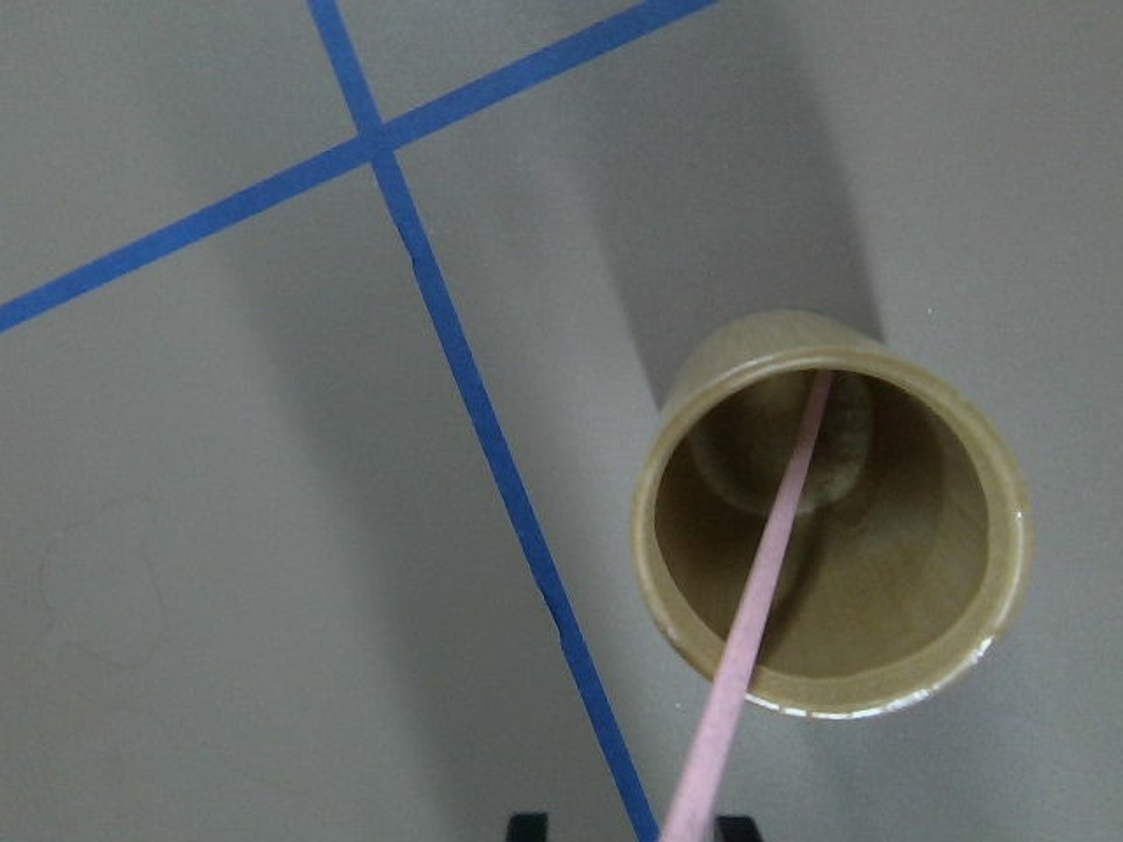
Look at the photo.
Is the tan cup more than 5 centimeters wide, edge to edge? Answer: yes
In this picture, how far from the camera is the pale pink chopstick? (in cm) Tell me briefly. Answer: The depth is 15 centimeters.
How far does the tan cup lie from the point of view of this shot? (in cm) Tell me briefly. Answer: About 21 centimeters from the camera.
